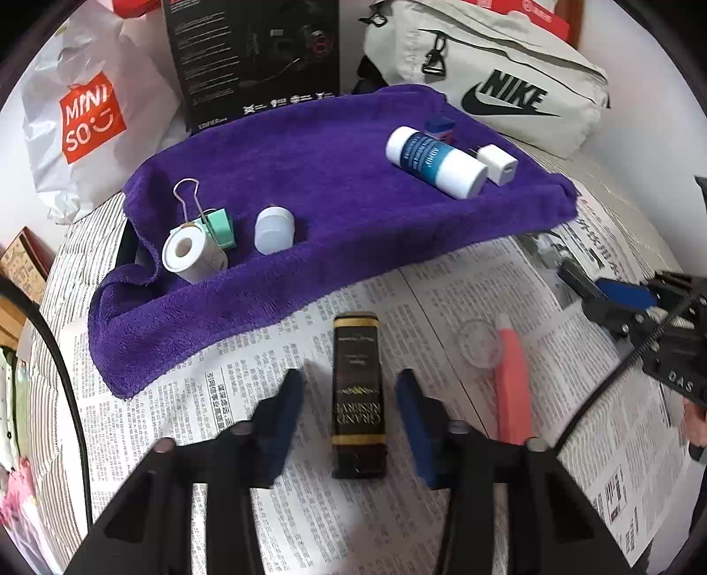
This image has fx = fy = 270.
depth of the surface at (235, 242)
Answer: 16.3cm
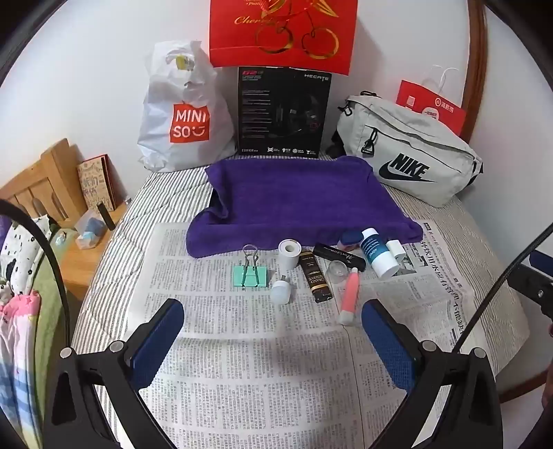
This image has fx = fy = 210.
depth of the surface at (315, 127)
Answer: 45.9cm
